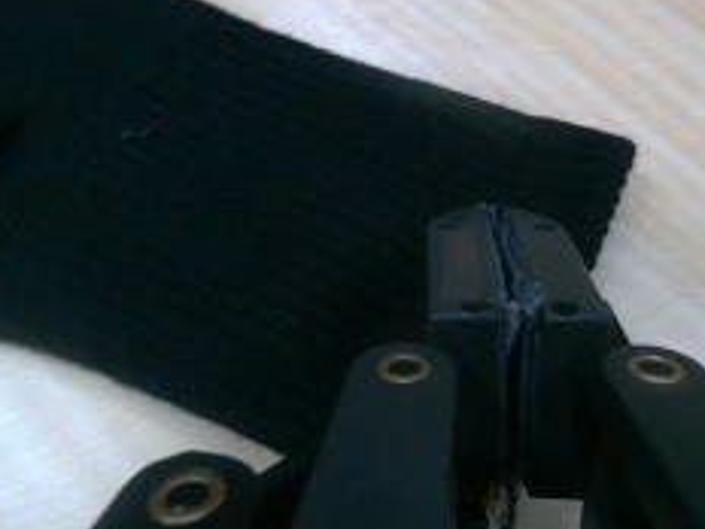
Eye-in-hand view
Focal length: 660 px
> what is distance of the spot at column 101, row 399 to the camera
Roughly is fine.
~5 inches
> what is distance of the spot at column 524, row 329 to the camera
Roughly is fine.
~3 inches
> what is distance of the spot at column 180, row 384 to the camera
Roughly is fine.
~4 inches
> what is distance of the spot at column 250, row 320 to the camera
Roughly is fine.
~4 inches
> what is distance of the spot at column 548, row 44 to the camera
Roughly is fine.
~5 inches
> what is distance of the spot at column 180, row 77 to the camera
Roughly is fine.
~5 inches
